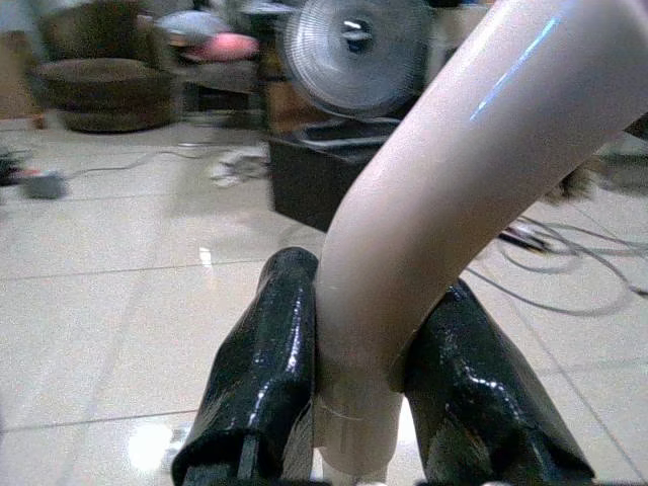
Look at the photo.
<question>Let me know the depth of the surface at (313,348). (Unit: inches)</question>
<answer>Approximately 2.6 in.</answer>
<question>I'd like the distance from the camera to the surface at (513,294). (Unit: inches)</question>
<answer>Close to 42.7 in.</answer>
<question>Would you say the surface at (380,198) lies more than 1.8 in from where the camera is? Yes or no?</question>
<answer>yes</answer>
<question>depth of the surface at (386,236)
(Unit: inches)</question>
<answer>2.4 in, roughly.</answer>
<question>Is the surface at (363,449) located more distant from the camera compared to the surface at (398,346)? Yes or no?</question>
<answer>yes</answer>
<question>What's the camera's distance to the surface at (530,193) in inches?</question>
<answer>Looks like 2.6 in.</answer>
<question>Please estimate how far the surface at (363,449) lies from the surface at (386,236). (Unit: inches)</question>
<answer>It's about 2.2 in.</answer>
